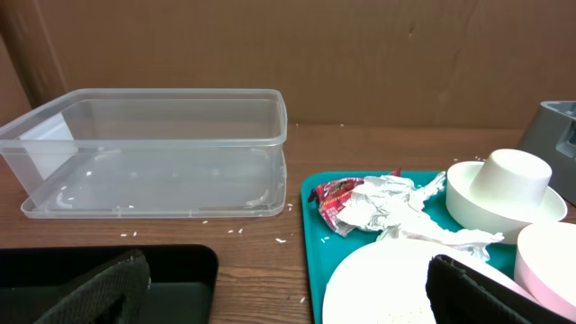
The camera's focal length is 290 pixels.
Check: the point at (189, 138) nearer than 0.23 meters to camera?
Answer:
No
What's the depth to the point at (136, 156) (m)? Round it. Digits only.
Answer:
0.31
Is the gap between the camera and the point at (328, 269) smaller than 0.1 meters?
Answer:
No
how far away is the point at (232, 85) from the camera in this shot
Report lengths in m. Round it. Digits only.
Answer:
0.57
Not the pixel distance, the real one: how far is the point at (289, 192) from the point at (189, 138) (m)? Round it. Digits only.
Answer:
0.20
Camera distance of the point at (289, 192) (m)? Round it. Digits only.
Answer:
0.41
